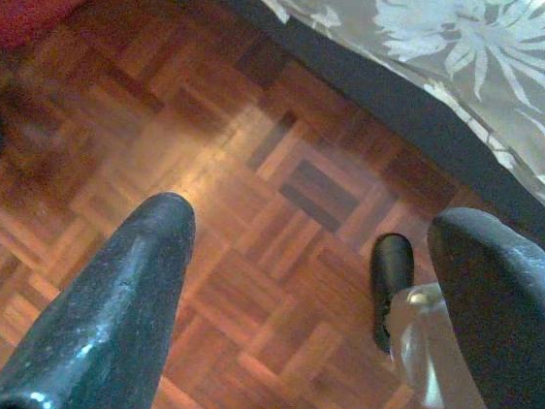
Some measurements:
[request] is the camera less than 30 cm away from the parquet floor near (225, 220)
(yes/no)
[reply] no
[request] how far away is the point at (230, 348) from the camera in this shot
[reply] 66.7 cm
[request] Please determine how far apart the point at (496, 118) and the parquet floor near (225, 220) are.
[reply] 43.8 cm
[request] Which of the point at (396, 173) and the point at (496, 94) is at the greater distance from the camera?
[reply] the point at (396, 173)
[request] Is the point at (496, 118) out past 30 cm from the camera? (yes/no)
[reply] yes
[request] Figure out whether the point at (471, 46) or the point at (10, 232) is nearer the camera.
[reply] the point at (471, 46)
